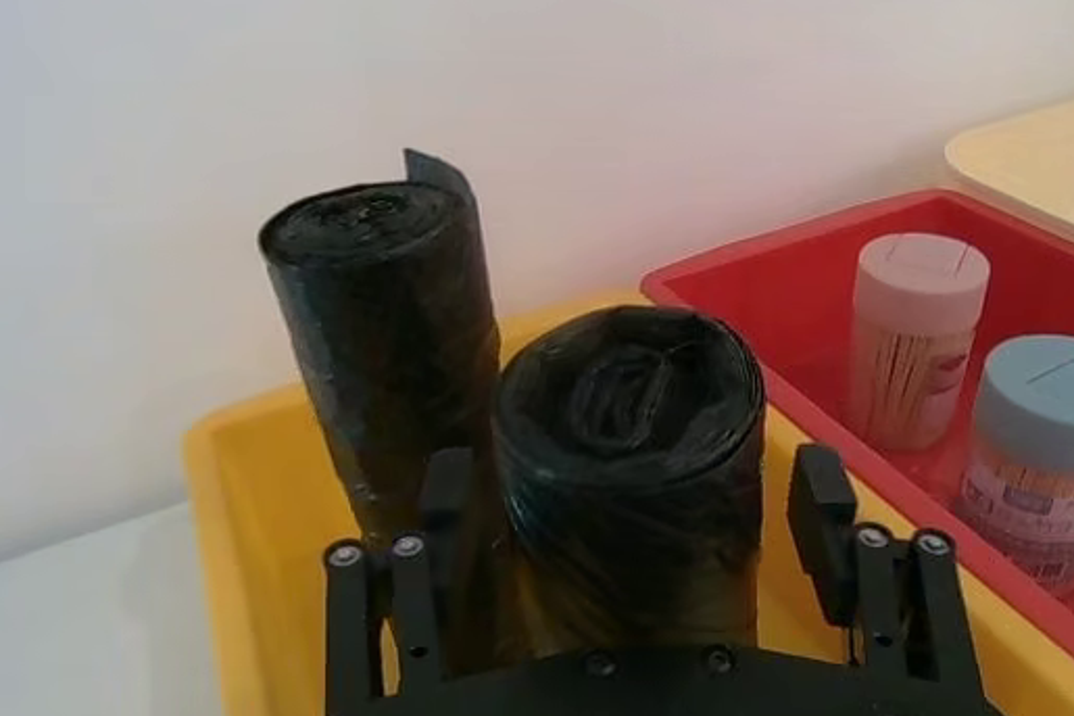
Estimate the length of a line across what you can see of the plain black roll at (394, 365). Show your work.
Actual size ~ 4.9 cm
Edges: (309, 393), (497, 332)
Size in the image = sqrt((497 - 309)**2 + (393 - 332)**2) = 198 px
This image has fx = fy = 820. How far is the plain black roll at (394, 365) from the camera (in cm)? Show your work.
Distance = focal length * actual size / size in the image = 820 * 4.9 / 198 = 20.3 cm
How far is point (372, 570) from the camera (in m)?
0.15
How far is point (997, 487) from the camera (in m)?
0.28
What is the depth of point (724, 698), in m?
0.12
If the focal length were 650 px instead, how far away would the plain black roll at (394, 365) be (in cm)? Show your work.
Distance = focal length * actual size / size in the image = 650 * 4.9 / 198 = 16.1 cm
